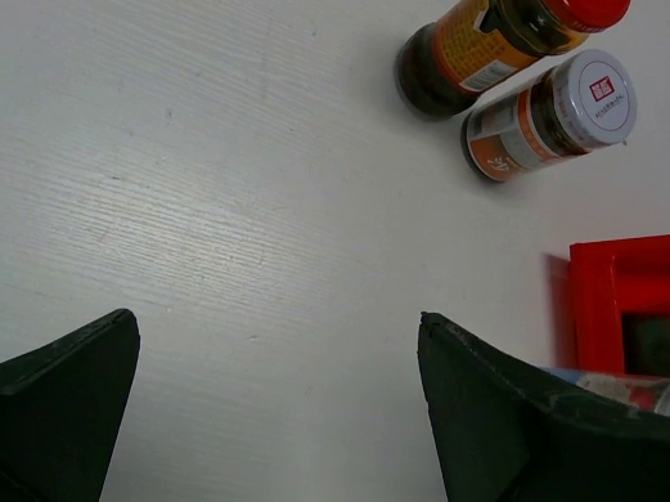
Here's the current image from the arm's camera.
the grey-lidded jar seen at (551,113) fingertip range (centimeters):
25.8
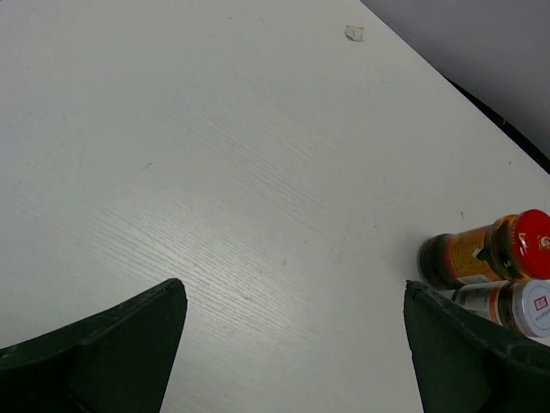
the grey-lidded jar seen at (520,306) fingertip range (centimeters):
33.0
